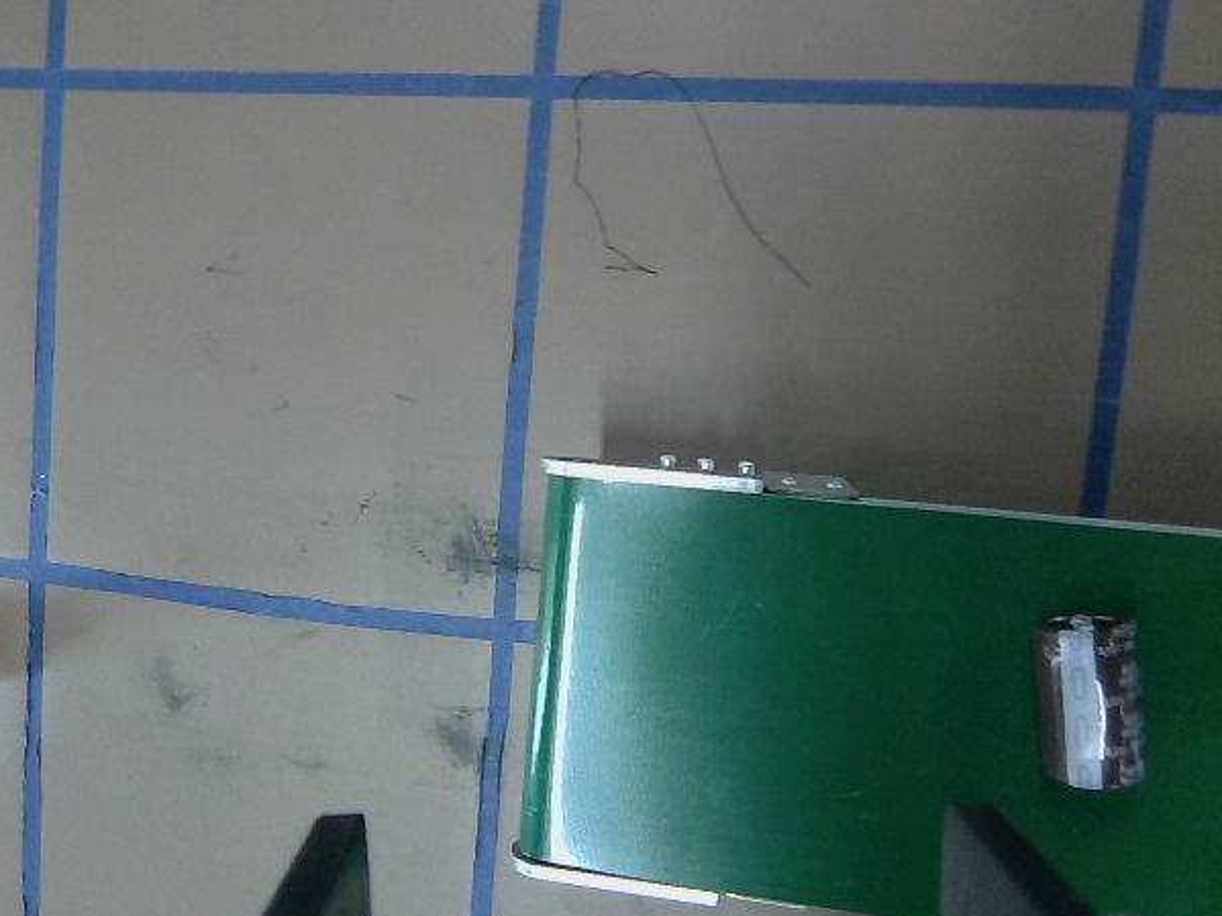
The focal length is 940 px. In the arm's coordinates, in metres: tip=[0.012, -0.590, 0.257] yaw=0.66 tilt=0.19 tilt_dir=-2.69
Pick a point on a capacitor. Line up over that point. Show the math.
Capacitor: at (1088, 672)
Spot straight below the gripper: (705, 614)
Gap right in the image ≈ 0.128 m
Gap up in the image ≈ -0.015 m
Image right, in the arm's axes = (cos(yaw), sin(yaw)) = (cos(0.66), sin(0.66)) = (0.790, 0.613)
Image up, in the arm's axes = (-sin(yaw), cos(yaw)) = (-0.613, 0.790)
Move = gap right × image right + gap up × image up = 0.128 × (0.790, 0.613) + (-0.015) × (-0.613, 0.790) = (0.110, 0.067) m
Target = tip + move = (0.012, -0.590) + (0.110, 0.067) = (0.122, -0.523) m
Length of the move = √(0.110² + 0.067²) = 0.129 m
Lined up before the move (within 0.02 m)? 0.129 ≥ 0.02, so no
